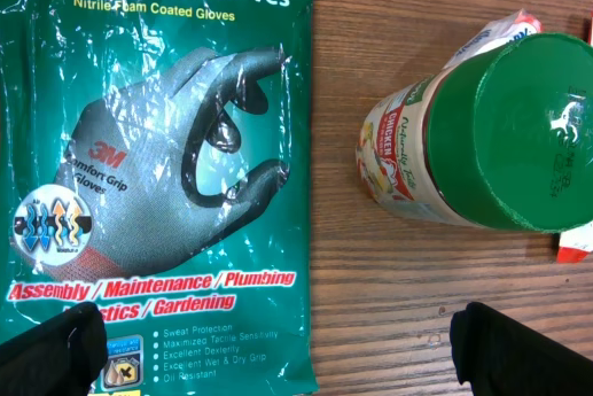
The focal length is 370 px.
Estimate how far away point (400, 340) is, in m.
0.202
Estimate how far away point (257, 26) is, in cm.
16.5
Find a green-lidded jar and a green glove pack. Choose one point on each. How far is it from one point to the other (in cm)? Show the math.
Green-lidded jar: pixel (493, 147), depth ≈ 11.6 cm
Green glove pack: pixel (154, 70), depth ≈ 15.5 cm
Gap across the image ≈ 12.6 cm
Depth gap = 15.5 − 11.6 = 3.9 cm
Straight-line distance = √(gap across the image² + depth gap²) = √(12.6² + 3.9²) = 13.2 cm
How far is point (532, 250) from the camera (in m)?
0.222
